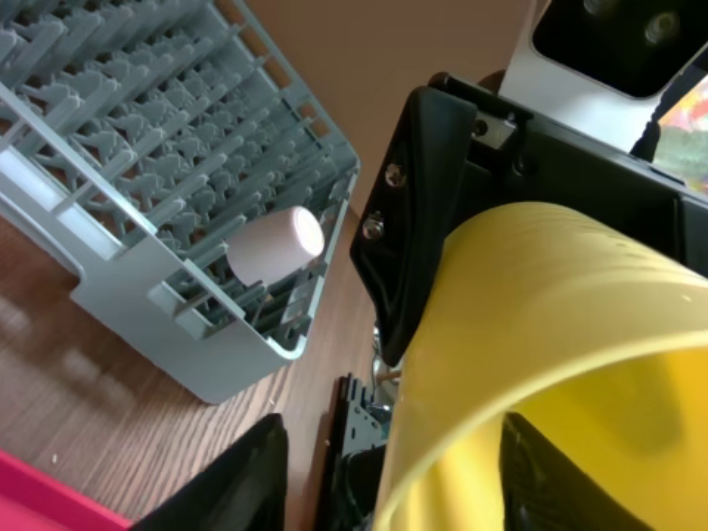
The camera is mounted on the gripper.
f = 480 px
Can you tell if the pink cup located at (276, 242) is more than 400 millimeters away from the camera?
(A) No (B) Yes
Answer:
(B)
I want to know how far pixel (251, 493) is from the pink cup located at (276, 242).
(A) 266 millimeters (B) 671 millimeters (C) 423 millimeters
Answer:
(C)
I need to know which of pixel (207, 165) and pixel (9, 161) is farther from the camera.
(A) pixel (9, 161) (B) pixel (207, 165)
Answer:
(B)
